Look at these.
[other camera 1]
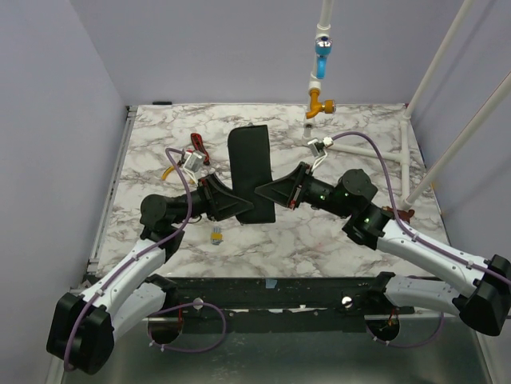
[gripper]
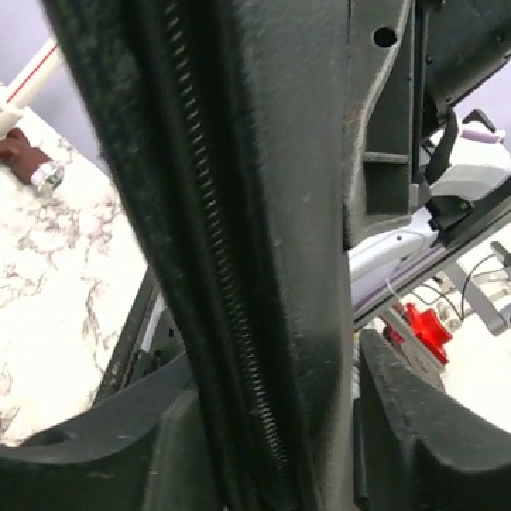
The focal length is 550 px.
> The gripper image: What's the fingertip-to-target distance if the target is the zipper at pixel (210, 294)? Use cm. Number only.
7.1
